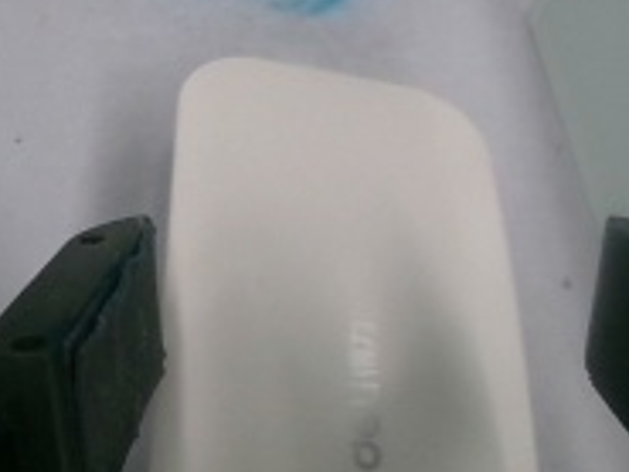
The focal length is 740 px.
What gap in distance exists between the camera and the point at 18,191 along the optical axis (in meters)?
0.141

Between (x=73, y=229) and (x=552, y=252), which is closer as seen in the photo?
(x=73, y=229)

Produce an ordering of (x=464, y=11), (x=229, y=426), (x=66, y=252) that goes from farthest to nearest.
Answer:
(x=464, y=11) → (x=229, y=426) → (x=66, y=252)

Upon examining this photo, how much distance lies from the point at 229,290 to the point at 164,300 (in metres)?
0.010

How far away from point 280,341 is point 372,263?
0.023m

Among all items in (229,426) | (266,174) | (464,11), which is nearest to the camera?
(229,426)

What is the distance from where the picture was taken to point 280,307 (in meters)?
0.121

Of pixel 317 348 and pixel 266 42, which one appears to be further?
pixel 266 42

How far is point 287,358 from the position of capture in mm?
118

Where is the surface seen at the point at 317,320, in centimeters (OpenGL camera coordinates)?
(0.1, -1.4, -12.2)

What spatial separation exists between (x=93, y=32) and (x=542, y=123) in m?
0.110

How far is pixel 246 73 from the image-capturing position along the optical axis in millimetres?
143

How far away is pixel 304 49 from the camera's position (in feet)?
0.569

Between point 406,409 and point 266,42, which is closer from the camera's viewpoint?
point 406,409

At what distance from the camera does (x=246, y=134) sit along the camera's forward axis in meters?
0.135

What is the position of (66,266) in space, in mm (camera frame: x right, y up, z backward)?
(-28, -3, -84)

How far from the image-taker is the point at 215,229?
0.407ft

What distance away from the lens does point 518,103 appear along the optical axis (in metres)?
0.187

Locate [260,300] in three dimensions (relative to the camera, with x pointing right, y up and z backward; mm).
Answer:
(-9, -11, -121)

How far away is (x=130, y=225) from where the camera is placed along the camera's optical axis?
0.312 feet

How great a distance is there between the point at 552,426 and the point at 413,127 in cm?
6.9
